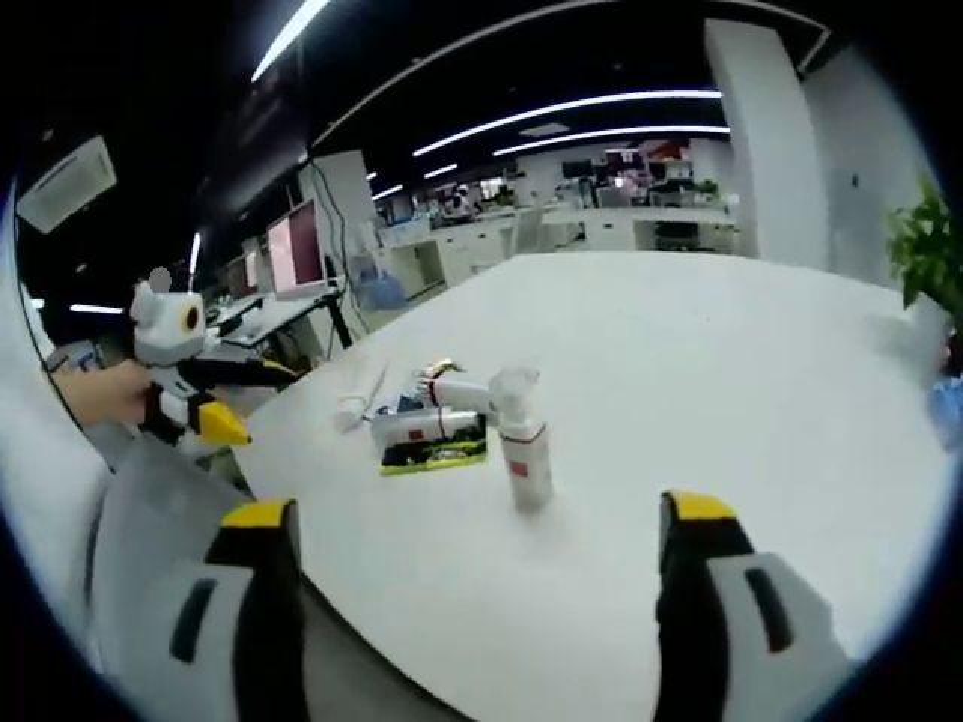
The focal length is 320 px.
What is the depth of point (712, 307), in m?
0.474
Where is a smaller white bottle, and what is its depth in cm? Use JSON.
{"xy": [522, 429], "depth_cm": 20.1}
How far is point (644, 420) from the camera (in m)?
0.295
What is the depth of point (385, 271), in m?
3.627
